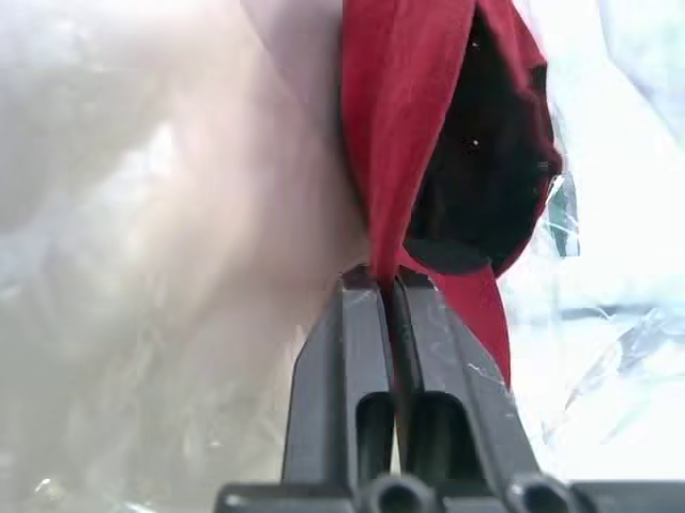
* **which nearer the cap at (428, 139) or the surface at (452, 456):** The surface at (452, 456)
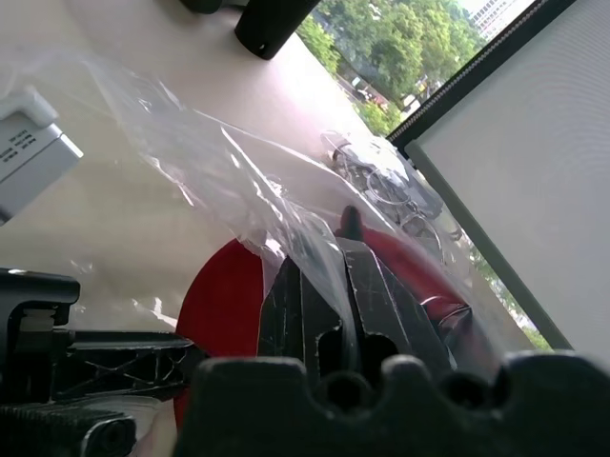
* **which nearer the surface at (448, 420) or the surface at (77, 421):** The surface at (448, 420)
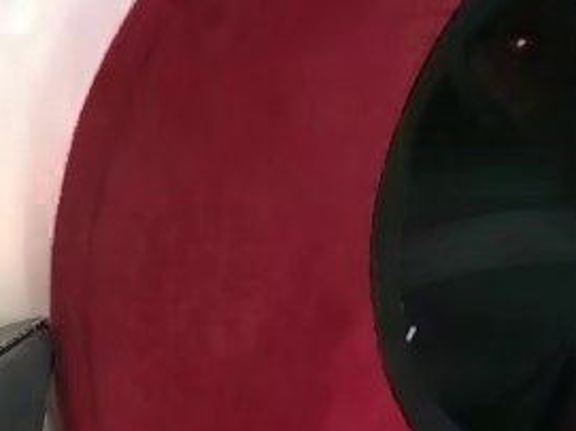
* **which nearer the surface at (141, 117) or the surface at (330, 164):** The surface at (141, 117)
